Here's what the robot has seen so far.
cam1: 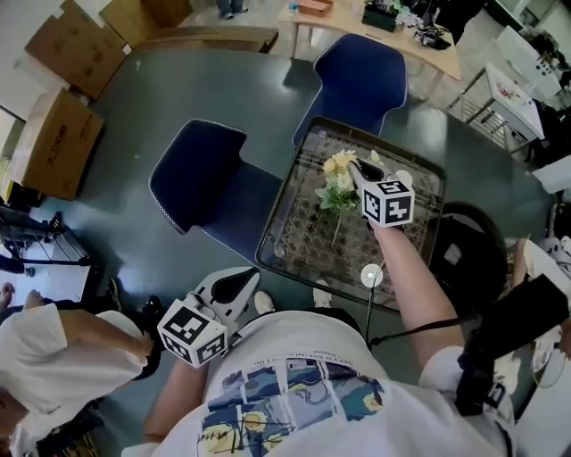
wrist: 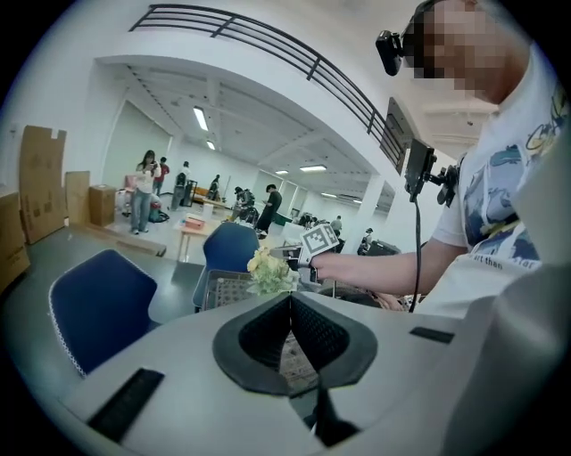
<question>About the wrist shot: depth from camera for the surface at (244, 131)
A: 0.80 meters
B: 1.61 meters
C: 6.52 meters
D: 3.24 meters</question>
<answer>D</answer>
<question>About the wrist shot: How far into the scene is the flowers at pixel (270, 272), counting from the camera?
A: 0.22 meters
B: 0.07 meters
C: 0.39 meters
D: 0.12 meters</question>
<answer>C</answer>
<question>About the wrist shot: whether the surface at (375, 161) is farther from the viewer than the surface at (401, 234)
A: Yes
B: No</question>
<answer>B</answer>
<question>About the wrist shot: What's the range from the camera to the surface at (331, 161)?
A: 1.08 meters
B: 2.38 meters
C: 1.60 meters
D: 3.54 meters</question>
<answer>D</answer>
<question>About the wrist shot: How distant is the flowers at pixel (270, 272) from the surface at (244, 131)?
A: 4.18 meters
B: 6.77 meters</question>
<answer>A</answer>
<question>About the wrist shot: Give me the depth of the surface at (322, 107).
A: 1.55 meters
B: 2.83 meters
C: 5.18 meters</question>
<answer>A</answer>
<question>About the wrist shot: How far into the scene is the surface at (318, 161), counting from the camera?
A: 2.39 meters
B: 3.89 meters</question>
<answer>B</answer>
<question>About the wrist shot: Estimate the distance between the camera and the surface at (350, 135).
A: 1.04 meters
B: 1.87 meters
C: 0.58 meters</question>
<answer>B</answer>
